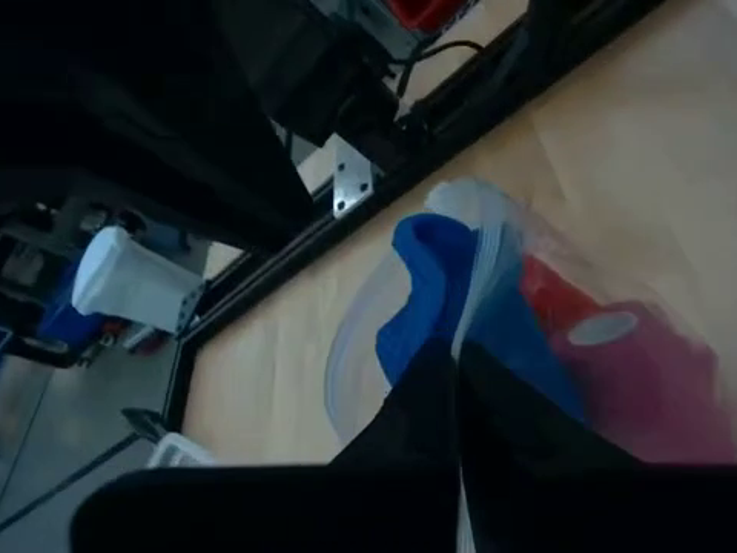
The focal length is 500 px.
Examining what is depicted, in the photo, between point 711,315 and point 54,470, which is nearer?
point 711,315

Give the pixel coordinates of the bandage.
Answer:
[435, 284]

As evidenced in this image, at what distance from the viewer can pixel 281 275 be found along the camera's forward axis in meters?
0.523

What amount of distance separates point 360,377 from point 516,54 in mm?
262

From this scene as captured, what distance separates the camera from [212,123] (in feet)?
0.402

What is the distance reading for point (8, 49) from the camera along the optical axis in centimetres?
12.0

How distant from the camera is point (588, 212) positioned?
0.286 meters

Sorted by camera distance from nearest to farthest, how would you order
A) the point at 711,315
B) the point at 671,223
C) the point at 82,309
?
the point at 711,315 → the point at 671,223 → the point at 82,309

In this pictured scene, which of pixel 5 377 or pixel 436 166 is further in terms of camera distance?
pixel 5 377

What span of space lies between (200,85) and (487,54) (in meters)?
0.331

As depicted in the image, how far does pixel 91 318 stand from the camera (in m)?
2.736

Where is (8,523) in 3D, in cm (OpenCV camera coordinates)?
(-229.4, 158.0, 336.7)

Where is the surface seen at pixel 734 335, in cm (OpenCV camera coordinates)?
(16.3, 2.6, 20.6)

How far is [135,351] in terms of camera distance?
2951 millimetres

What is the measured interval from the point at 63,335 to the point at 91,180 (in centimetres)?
307.1

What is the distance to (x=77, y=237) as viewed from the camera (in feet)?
9.875

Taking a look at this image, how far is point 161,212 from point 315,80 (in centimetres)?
23.9

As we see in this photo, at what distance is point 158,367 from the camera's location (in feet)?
8.922
